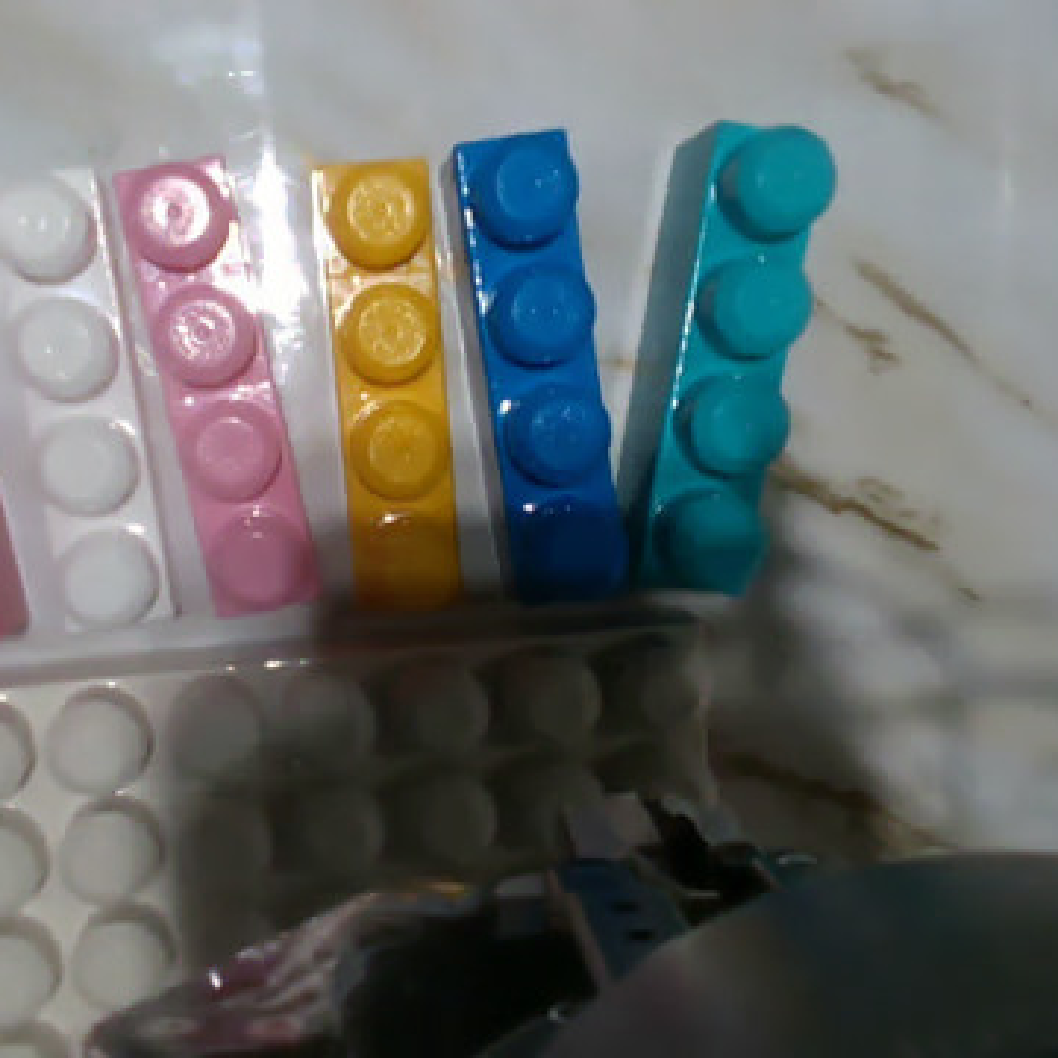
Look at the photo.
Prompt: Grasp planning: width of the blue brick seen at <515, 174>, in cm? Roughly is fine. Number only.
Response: 3

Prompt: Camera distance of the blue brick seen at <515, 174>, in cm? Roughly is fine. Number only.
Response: 34

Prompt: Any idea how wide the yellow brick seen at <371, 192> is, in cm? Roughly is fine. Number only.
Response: 3

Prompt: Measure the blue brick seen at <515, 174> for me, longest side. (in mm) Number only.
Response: 121

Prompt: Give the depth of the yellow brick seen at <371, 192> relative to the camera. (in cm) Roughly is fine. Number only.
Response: 35

